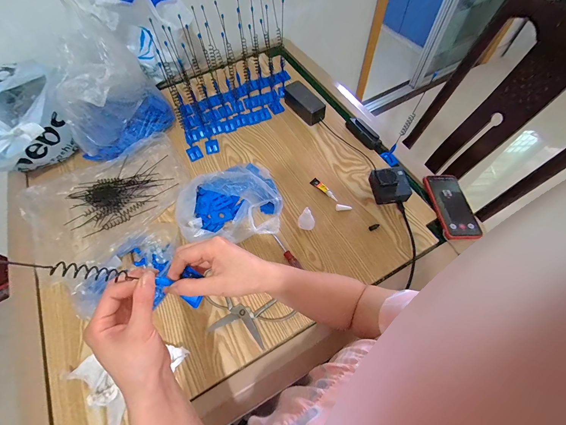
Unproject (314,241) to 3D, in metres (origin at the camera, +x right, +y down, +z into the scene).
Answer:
(0.068, 0.063, 0.565)

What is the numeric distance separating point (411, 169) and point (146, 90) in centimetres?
70.4

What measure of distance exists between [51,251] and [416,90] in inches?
94.34

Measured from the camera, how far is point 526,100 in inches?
30.12

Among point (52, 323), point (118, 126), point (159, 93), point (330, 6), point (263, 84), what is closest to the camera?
point (52, 323)

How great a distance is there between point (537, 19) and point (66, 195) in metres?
1.24

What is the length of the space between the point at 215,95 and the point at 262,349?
657 mm

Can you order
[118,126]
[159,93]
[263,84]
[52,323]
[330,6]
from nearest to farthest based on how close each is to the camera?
[52,323], [118,126], [159,93], [263,84], [330,6]

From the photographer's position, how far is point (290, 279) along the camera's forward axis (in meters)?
0.33

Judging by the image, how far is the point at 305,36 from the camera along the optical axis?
1.41 m

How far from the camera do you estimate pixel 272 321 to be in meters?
0.49

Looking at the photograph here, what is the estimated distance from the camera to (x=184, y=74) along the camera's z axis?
0.71 m

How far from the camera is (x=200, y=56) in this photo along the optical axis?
0.68 meters

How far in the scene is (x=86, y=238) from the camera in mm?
580

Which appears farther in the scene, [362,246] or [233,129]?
[233,129]

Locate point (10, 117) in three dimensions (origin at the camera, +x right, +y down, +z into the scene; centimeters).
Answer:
(-61.9, -21.7, 60.0)

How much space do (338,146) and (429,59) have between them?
1.68 meters

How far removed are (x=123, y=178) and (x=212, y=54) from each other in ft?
1.29

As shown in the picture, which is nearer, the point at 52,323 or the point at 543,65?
the point at 52,323

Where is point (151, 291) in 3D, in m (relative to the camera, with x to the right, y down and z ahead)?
(-0.131, 0.078, 0.263)

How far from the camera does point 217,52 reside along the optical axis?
2.284 ft

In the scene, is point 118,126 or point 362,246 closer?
point 362,246

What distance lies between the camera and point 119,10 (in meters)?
0.64
